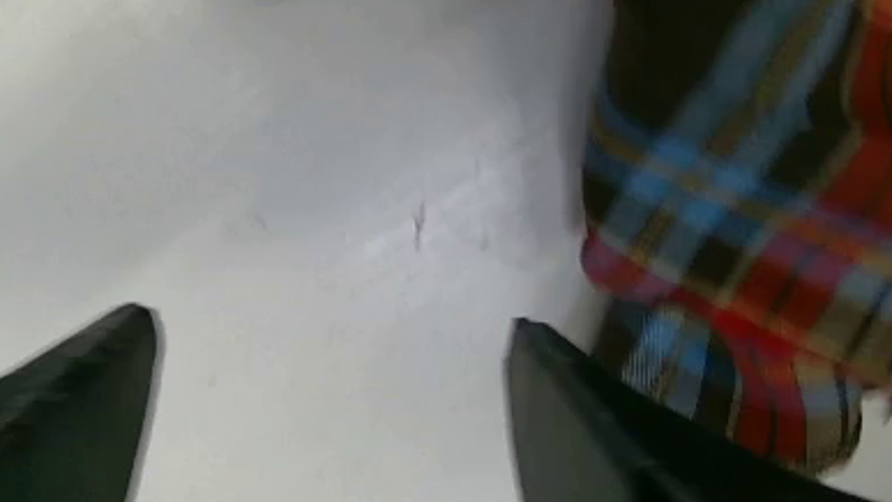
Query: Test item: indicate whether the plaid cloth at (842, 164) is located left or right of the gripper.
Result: Right.
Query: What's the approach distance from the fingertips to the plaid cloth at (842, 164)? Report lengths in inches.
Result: About 1.7 inches.
